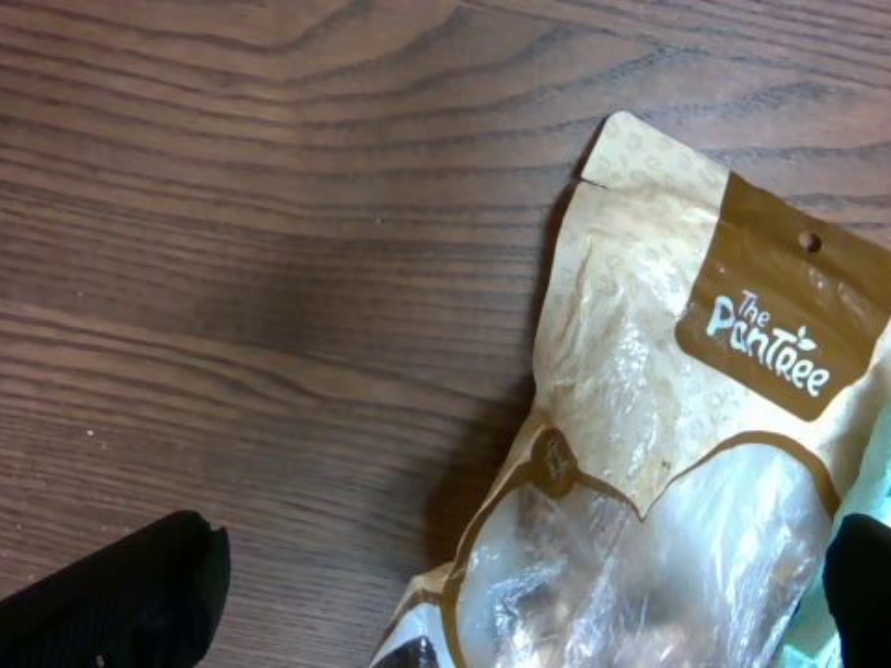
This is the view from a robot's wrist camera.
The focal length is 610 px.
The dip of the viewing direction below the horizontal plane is 78 deg.
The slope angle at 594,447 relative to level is 14 deg.
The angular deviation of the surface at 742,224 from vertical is 50 deg.
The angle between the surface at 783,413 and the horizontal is 16 deg.
